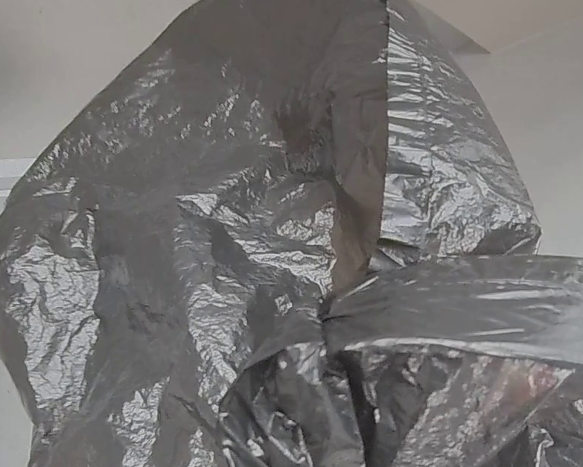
**Question:** Which object has the greater depth, the spot at pixel (x=120, y=48) or the spot at pixel (x=518, y=7)?
**Answer:** Between the spot at pixel (x=518, y=7) and the spot at pixel (x=120, y=48), the one that lies farther from the camera is the spot at pixel (x=518, y=7).

**Question:** What's the camera's distance to the spot at pixel (x=537, y=42) (inches)?
**Answer:** The spot at pixel (x=537, y=42) lies at roughly 31.8 inches from the camera.

**Question:** The spot at pixel (x=101, y=41) vs the spot at pixel (x=37, y=138): how much deeper into the scene is the first (inches)?
**Answer:** Depth-wise, the spot at pixel (x=101, y=41) exceeds the spot at pixel (x=37, y=138) by 2.6 inches.

**Question:** how far the spot at pixel (x=101, y=41) from the spot at pixel (x=120, y=48)
(in inches)
**Answer:** Taking depth into account, the spot at pixel (x=101, y=41) and the spot at pixel (x=120, y=48) are 1.1 inches apart.

**Question:** Based on this photo, what's the distance between the spot at pixel (x=37, y=138) and the spot at pixel (x=518, y=7) (inches)?
**Answer:** The direct distance between the spot at pixel (x=37, y=138) and the spot at pixel (x=518, y=7) works out to 36.0 inches.

**Question:** From the camera, how far is the spot at pixel (x=11, y=150) (inches)?
**Answer:** The spot at pixel (x=11, y=150) is at a depth of 16.1 inches.

